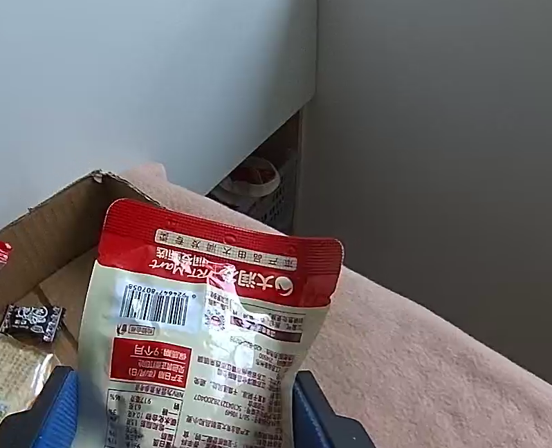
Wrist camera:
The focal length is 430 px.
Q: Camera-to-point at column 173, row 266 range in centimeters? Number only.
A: 11.9
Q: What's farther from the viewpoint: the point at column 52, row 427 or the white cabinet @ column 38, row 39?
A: white cabinet @ column 38, row 39
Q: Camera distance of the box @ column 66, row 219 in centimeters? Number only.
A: 27.3
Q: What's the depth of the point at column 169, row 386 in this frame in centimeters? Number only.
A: 10.1
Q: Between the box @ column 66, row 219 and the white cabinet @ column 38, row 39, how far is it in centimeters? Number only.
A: 13.6
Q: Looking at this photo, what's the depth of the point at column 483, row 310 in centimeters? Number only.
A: 76.7
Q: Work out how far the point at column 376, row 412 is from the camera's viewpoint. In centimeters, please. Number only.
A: 23.0
